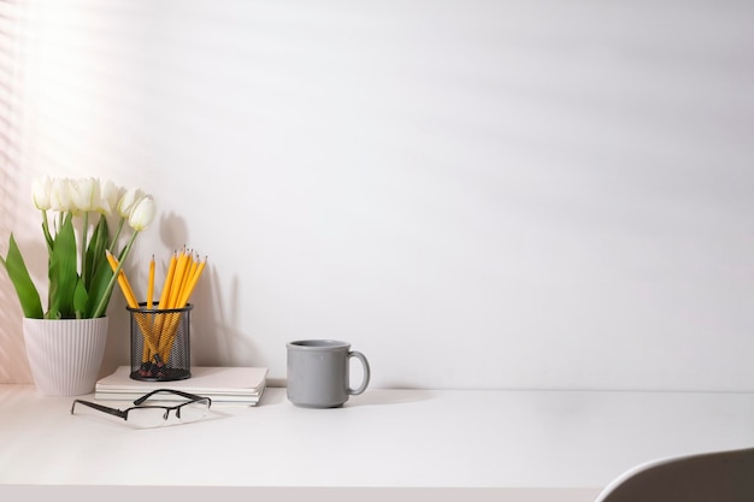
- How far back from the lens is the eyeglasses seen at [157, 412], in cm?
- I'd estimate 166.6 centimetres.
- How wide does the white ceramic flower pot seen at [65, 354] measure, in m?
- It's about 0.113 metres across.
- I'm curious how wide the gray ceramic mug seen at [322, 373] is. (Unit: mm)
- Something like 109 millimetres.
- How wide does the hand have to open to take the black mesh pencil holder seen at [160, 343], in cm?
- Around 8.0 centimetres across.
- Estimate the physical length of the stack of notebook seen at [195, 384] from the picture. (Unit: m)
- I make the stack of notebook seen at [195, 384] about 0.232 metres.
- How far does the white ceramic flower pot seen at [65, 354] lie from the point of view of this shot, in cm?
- The depth is 173.8 centimetres.
